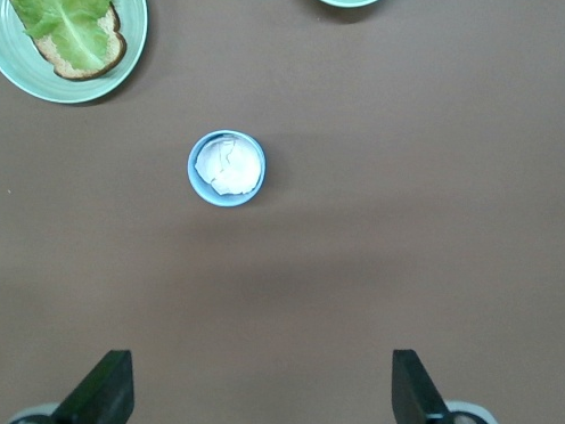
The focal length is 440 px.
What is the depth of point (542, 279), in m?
0.578
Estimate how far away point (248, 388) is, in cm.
61.4
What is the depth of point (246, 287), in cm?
58.8
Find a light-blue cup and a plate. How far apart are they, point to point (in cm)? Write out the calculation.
Light-blue cup: at (223, 200), depth: about 49.9 cm
Plate: at (10, 48), depth: about 52.9 cm
Difference in the image plane: about 32.0 cm
Depth difference = 52.9 - 49.9 = 3.0 cm
Distance = sqrt(difference in the image plane^2 + depth difference^2) = sqrt(32.0^2 + 3.0^2) = 32.1 cm
